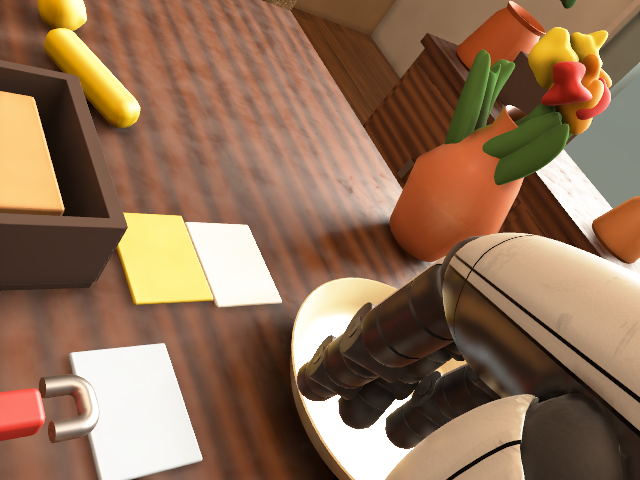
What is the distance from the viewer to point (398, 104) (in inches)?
88.95

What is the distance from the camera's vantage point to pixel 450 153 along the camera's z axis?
0.94 m

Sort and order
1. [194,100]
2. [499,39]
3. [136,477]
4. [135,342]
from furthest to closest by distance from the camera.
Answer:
[499,39] → [194,100] → [135,342] → [136,477]

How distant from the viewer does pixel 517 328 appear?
4.81 inches

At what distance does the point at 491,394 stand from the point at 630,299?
0.14 metres

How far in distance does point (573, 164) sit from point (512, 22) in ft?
1.75

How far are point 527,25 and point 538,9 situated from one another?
4.383 feet

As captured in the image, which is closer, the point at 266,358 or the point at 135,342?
the point at 135,342

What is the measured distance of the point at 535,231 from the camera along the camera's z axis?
184.6 centimetres

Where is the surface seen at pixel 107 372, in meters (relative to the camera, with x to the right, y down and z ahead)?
(-0.203, 0.127, 0.579)

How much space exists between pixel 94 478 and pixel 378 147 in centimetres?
194.2

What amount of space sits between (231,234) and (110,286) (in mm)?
196

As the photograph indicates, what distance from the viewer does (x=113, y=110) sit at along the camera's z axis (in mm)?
793

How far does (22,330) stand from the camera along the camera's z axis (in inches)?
22.22

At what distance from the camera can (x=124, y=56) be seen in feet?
3.08

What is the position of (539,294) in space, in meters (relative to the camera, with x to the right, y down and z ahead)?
(0.044, 0.011, 0.122)

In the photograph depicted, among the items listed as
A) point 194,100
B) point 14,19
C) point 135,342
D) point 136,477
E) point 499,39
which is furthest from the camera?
point 499,39

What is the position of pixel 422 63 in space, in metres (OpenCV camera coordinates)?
(0.371, -0.639, 2.188)

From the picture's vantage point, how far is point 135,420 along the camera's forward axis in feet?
1.85

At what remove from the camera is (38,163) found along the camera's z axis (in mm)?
586

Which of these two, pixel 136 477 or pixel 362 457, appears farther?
pixel 362 457

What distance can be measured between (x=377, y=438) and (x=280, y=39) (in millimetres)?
906

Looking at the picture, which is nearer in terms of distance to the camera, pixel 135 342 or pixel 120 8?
pixel 135 342
